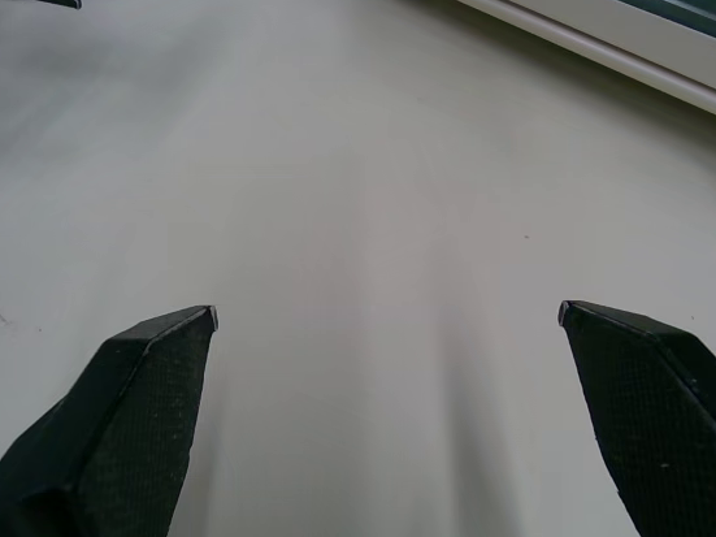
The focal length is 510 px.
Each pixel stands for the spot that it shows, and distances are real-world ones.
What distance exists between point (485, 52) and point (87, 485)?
0.890 feet

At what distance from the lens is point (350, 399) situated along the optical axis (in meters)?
0.156

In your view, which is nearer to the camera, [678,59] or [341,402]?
[341,402]

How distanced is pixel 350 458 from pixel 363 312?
50 millimetres

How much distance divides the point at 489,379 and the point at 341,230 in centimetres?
8.0

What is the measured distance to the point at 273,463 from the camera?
14.1 centimetres

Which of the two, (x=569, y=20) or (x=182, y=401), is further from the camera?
(x=569, y=20)

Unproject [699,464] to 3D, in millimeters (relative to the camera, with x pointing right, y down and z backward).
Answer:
(42, 24, -61)

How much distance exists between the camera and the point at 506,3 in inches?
10.23

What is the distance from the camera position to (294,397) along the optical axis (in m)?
0.156

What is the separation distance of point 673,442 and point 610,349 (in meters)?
0.019

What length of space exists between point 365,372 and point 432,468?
3.6 centimetres

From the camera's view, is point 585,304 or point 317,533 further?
point 317,533

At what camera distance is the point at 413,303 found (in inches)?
6.94

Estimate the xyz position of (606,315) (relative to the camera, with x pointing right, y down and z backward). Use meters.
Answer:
(0.042, 0.008, -0.086)

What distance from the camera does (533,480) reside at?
136 millimetres

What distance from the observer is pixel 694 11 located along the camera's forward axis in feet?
0.711

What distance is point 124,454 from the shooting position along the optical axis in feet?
0.210

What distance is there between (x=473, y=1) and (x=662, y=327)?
0.790 feet

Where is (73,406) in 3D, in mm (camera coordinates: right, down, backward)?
(-35, 17, -63)

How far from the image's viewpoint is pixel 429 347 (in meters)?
0.165

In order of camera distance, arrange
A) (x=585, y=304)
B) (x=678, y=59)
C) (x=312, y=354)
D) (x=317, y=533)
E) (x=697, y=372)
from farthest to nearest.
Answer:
(x=678, y=59)
(x=312, y=354)
(x=317, y=533)
(x=585, y=304)
(x=697, y=372)

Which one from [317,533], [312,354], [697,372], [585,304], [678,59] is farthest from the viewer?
[678,59]
